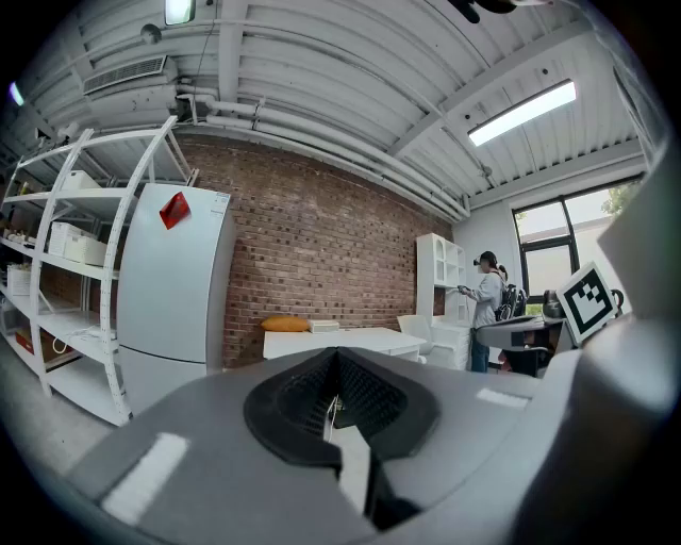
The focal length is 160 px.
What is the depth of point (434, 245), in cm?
193.5
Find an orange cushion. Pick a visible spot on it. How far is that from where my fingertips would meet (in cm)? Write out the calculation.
Where the fingertips would meet: at (349, 344), depth ≈ 11.0 cm
Orange cushion: at (287, 324), depth ≈ 118.3 cm
Forward = object depth − fingertip depth = 118.3 − 11.0 = 107.3 cm
Right of the fingertips ≈ -39.8 cm
Down from the fingertips ≈ 36.1 cm
Distance = √(forward² + right² + down²) = √(107.3² + (-39.8)² + 36.1²) = 120.0 cm
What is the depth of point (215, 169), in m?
1.16
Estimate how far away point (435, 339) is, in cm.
164.6
